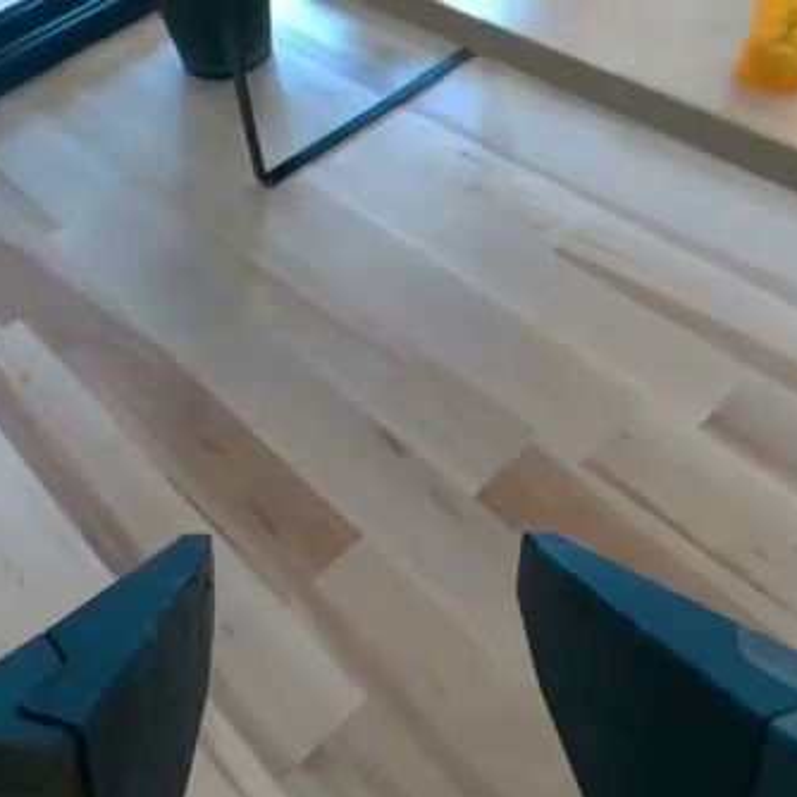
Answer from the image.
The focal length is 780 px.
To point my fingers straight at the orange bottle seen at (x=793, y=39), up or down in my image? Up.
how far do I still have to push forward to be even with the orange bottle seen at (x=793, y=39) 13.6 cm.
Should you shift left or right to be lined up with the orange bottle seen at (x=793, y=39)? Right.
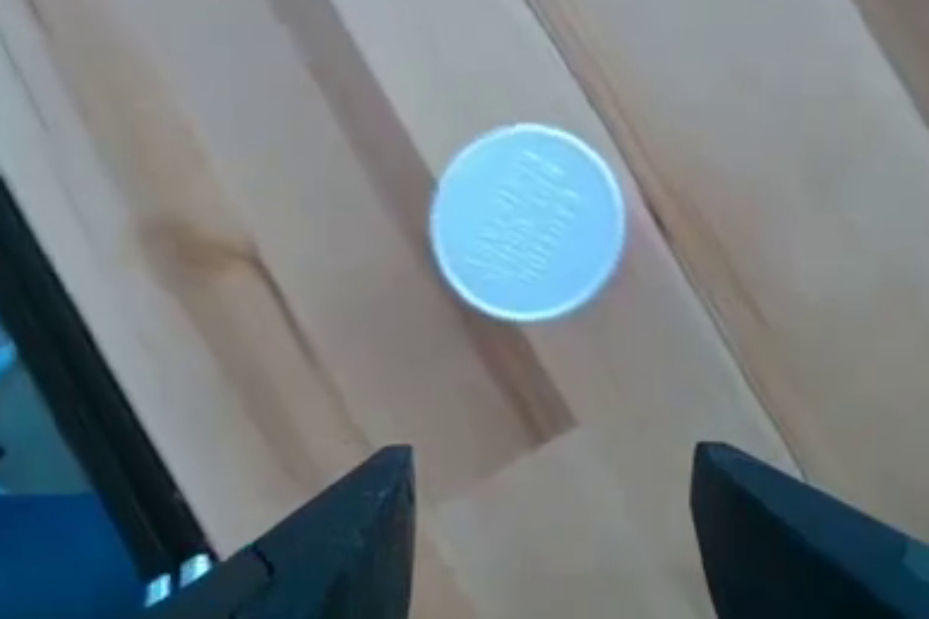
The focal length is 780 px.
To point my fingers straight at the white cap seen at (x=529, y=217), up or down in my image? Up.
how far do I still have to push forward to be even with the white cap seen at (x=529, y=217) 1.0 cm.
